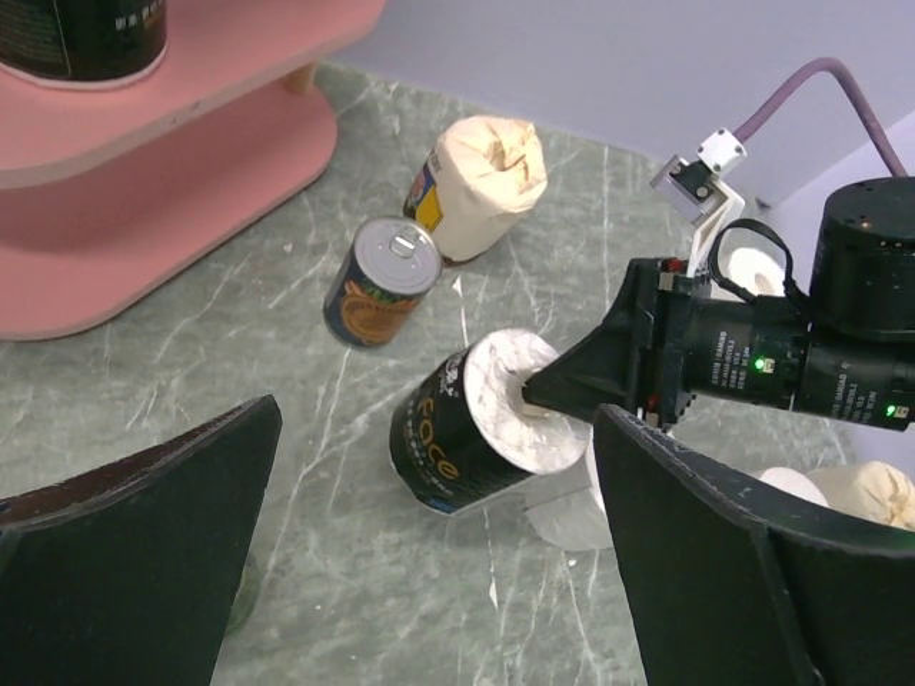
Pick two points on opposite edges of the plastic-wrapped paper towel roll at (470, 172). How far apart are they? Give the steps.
Real size ≈ 10.5 cm
Edges: (439, 138), (515, 222)
Size in pixels = sqrt((515 - 439)^2 + (222 - 138)^2) = 113 px
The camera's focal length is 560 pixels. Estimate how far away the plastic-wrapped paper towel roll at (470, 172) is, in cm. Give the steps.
Distance = focal length * real size / size in pixels = 560 * 10.5 / 113 = 52.0 cm
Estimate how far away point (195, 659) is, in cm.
10.5
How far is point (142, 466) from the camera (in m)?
0.095
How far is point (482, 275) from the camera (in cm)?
61.9
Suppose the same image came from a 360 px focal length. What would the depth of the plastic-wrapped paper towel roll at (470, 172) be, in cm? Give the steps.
Distance = focal length * real size / size in pixels = 360 * 10.5 / 113 = 33.5 cm
